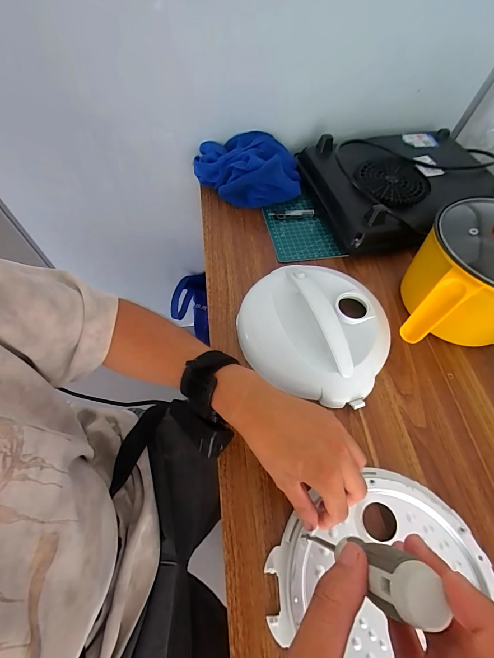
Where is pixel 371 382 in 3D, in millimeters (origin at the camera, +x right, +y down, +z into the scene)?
(151, 66, 385)

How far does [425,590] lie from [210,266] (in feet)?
1.475

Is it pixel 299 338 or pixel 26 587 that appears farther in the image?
pixel 299 338

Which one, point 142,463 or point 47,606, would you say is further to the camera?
point 142,463

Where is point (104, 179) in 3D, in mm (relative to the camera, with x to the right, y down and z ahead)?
(-451, -474, 999)

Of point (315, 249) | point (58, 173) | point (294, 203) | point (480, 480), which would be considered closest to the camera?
point (480, 480)

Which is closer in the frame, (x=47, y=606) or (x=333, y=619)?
(x=333, y=619)

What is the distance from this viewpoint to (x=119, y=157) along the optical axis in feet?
2.976

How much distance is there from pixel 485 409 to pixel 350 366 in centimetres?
18.4

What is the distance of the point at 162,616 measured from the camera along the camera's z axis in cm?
37.6

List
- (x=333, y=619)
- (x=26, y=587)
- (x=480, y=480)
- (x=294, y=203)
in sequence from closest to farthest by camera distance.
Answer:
(x=333, y=619)
(x=26, y=587)
(x=480, y=480)
(x=294, y=203)

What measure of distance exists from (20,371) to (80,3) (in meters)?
0.570

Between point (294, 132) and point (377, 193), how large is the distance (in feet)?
1.019

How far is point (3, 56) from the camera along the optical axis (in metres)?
0.749

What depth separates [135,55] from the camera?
0.504m

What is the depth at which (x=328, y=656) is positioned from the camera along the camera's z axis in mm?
133

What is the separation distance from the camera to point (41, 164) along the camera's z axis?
101.7 cm

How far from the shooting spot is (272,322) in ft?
1.378

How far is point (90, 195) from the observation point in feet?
3.494

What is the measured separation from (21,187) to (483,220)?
1.304 meters

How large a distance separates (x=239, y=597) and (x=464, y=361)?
38.9 cm

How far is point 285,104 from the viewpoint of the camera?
23.99 inches

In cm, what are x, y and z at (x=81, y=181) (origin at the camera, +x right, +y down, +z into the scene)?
(-54.4, -48.7, 103.7)
